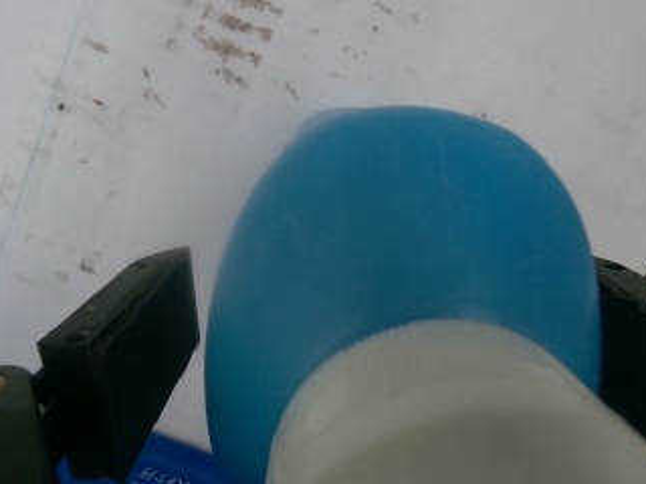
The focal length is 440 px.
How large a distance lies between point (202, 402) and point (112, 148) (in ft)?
0.46

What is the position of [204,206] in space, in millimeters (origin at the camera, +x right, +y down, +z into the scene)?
(-56, -17, 211)

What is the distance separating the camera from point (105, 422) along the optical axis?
67 mm

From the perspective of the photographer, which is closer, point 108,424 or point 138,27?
point 108,424

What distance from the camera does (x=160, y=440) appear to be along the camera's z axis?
0.781 ft

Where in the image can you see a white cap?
(463,414)

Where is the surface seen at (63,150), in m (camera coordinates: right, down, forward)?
(-0.119, -0.042, 0.202)

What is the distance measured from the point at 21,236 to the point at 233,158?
110 millimetres

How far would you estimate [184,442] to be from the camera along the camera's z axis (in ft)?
0.80

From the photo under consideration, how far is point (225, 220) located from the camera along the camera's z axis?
0.698ft

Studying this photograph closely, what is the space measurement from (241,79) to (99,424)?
0.539ft

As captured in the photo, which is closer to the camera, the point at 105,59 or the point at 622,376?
the point at 622,376

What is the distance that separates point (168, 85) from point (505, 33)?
0.501 feet

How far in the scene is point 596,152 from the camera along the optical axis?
210mm

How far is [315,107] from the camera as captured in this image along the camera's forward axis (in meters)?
0.20

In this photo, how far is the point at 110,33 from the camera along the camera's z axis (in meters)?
0.19

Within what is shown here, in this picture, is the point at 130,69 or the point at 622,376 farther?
the point at 130,69

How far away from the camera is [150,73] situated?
19.5 centimetres
